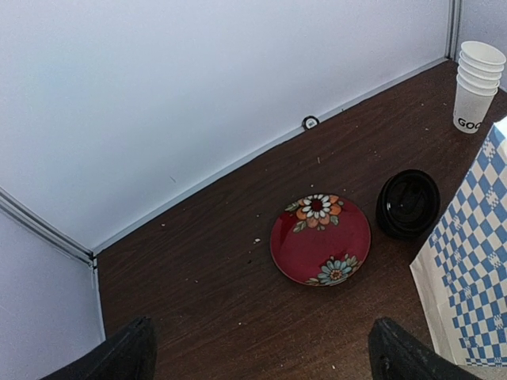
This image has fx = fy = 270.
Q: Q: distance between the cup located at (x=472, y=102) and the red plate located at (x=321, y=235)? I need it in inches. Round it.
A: 15 inches
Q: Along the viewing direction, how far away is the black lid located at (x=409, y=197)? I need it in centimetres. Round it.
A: 34 centimetres
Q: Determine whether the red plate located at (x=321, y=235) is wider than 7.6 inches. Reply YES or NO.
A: NO
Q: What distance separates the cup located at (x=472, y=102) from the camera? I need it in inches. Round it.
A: 15 inches
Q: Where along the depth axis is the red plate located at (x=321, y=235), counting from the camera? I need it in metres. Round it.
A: 0.41 metres
